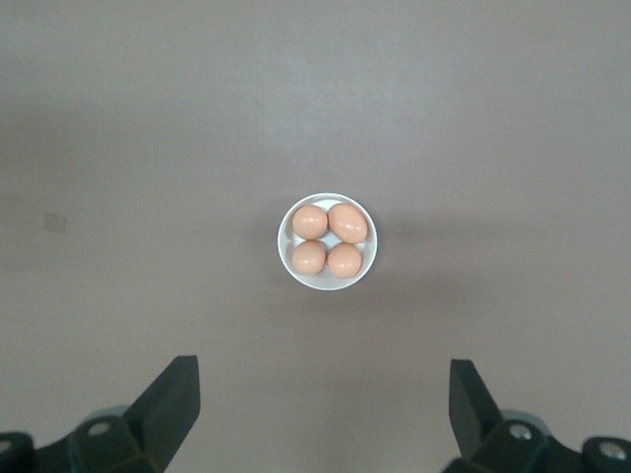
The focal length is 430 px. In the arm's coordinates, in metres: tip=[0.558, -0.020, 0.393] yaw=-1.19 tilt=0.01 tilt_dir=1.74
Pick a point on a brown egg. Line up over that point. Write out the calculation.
Brown egg: pixel (347, 222)
Spot straight below the gripper: (346, 230)
Offset right in the image: about 0.001 m
Offset up in the image: about 0.009 m
Image right, in the arm's axes = (cos(yaw), sin(yaw)) = (cos(-1.19), sin(-1.19)) = (0.372, -0.928)
Image up, in the arm's axes = (-sin(yaw), cos(yaw)) = (0.928, 0.372)
Move = offset right * image right + offset up * image up = 0.001 * (0.372, -0.928) + 0.009 * (0.928, 0.372) = (0.009, 0.002) m
Goal = tip + move = (0.558, -0.020) + (0.009, 0.002) = (0.567, -0.018) m
Distance to move = sqrt(0.009^2 + 0.002^2) = 0.009 m
Lined up to begin with (within 0.02 m)? 0.009 < 0.02, so yes
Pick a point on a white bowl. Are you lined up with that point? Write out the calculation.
White bowl: pixel (325, 281)
Spot straight below the gripper: (346, 230)
Offset right in the image: about -0.027 m
Offset up in the image: about -0.062 m
Image right, in the arm's axes = (cos(yaw), sin(yaw)) = (cos(-1.19), sin(-1.19)) = (0.372, -0.928)
Image up, in the arm's axes = (-sin(yaw), cos(yaw)) = (0.928, 0.372)
Move = offset right * image right + offset up * image up = -0.027 * (0.372, -0.928) + (-0.062) * (0.928, 0.372) = (-0.068, 0.002) m
Goal = tip + move = (0.558, -0.020) + (-0.068, 0.002) = (0.490, -0.018) m
Distance to move = sqrt((-0.068)^2 + 0.002^2) = 0.068 m
Lined up (within 0.02 m)? 0.068 >= 0.02, so no
